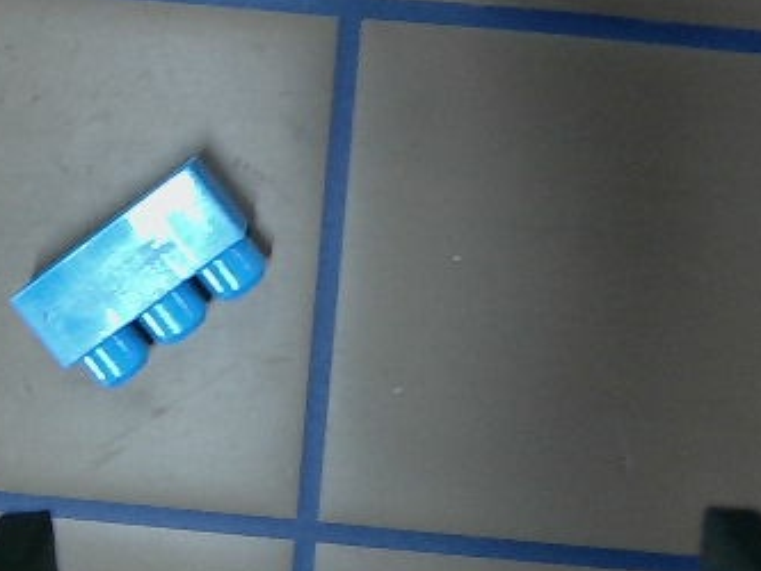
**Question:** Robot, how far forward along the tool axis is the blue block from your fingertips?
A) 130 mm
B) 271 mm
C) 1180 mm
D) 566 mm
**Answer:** B

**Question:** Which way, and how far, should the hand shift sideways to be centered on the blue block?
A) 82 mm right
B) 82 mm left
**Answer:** B

